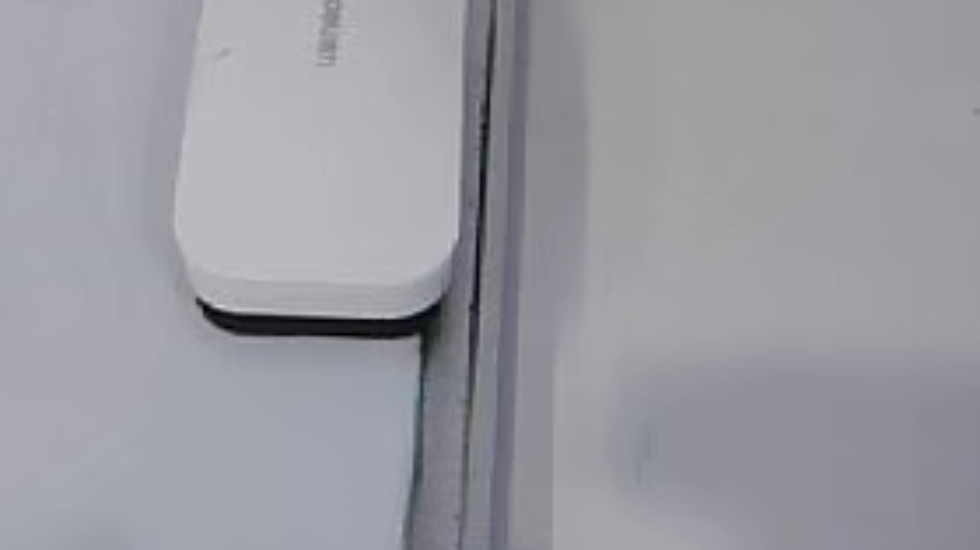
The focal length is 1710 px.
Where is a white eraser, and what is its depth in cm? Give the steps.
Position in the image: (320, 183)
Endpoints: (189, 105), (462, 111)
Span in pixels = √((462 − 189)² + (111 − 105)²) = 273 px
Real span ≈ 6.0 cm
Distance = focal length × real span / span in pixels = 1710 × 6.0 / 273 = 37.6 cm
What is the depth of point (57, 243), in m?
0.400
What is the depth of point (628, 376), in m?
0.388
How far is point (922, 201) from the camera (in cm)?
41.9
